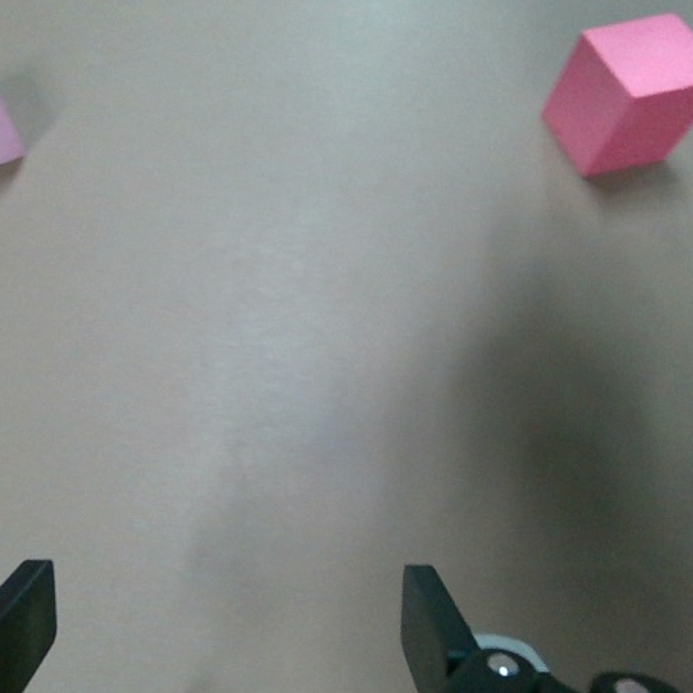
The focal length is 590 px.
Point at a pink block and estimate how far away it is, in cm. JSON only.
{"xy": [637, 83], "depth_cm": 31.9}
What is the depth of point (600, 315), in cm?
32.2
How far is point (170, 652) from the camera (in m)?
0.250
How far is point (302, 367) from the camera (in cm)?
30.9
